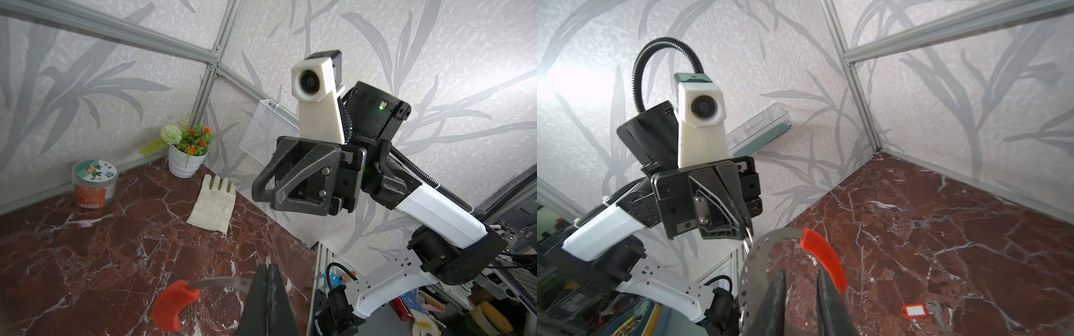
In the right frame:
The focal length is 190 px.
The forward distance from the fingertips along the gripper's pointing direction to the white label at (914,312) is 15.7 centimetres.
To face the white label at (914,312) head-on, the hand should translate 24.0 centimetres to the right and 32.9 centimetres down.
